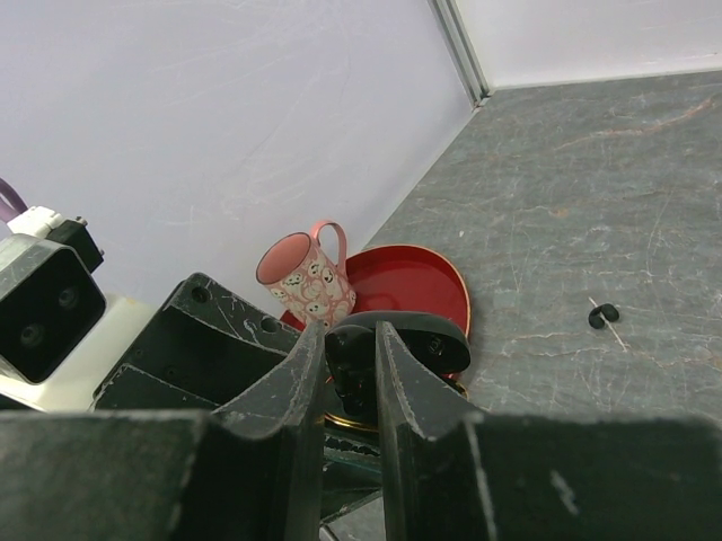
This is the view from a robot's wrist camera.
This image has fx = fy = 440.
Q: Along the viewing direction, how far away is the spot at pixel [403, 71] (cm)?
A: Roughly 75.5 centimeters.
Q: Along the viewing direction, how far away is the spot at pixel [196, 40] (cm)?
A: Roughly 55.1 centimeters.
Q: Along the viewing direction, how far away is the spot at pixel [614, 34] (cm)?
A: Roughly 62.1 centimeters.
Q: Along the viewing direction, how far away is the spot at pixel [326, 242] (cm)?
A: Roughly 67.9 centimeters.
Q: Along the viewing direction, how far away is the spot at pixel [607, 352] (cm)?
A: Roughly 39.7 centimeters.
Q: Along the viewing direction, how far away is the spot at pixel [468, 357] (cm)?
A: Roughly 15.5 centimeters.
